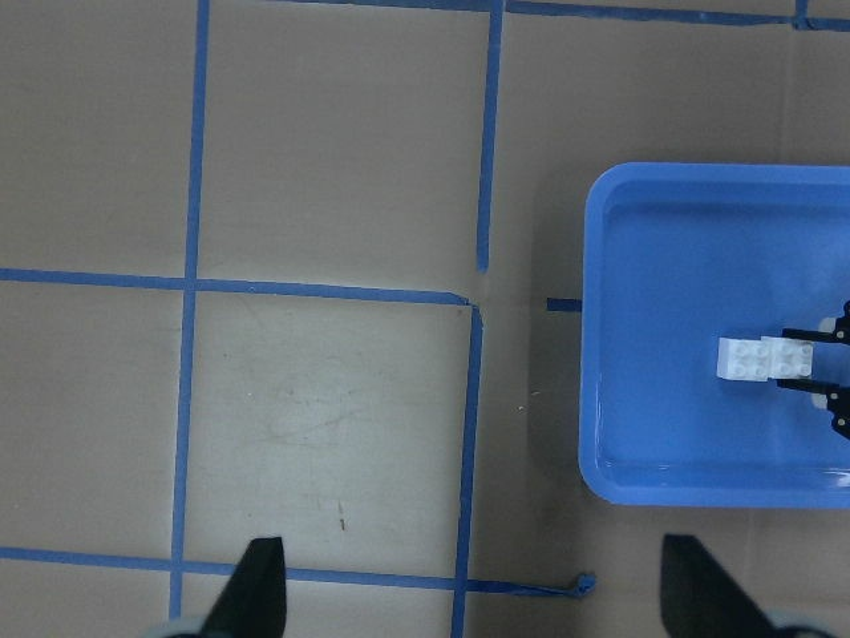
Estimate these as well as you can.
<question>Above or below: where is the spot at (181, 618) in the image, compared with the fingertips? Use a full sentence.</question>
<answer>The spot at (181, 618) appears below the fingertips in the image.</answer>
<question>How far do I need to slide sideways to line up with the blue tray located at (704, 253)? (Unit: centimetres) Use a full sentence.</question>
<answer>The arm's lateral step to align the jaws with the blue tray is 21.1cm to the right.</answer>
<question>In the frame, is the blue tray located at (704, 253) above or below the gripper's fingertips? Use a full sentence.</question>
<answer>In the frame, the blue tray located at (704, 253) is above the gripper's fingertips.</answer>
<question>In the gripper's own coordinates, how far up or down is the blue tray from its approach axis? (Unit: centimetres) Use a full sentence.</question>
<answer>In the tool frame, the up-or-down offset from the tool line to the blue tray is 7.4cm up.</answer>
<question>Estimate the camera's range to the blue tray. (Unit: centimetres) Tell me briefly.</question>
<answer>The blue tray sits 50.5cm from the camera.</answer>
